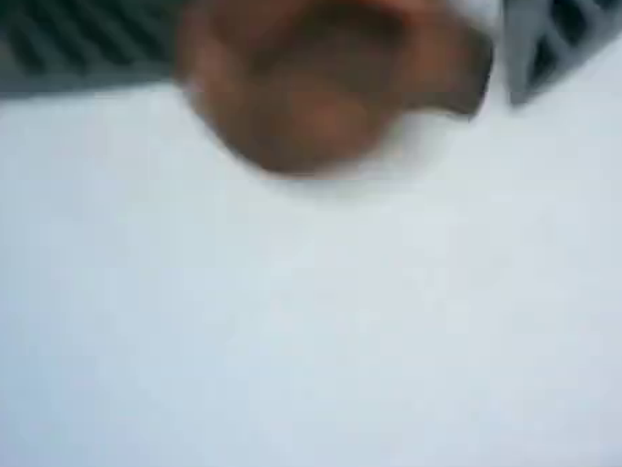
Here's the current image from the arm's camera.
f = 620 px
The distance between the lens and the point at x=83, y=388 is 8.2 inches.
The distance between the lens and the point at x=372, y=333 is 8.6 inches.
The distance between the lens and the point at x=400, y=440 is 9.3 inches.
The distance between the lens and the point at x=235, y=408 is 8.7 inches.
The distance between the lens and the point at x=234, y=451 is 8.6 inches.
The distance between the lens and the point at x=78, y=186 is 7.8 inches.
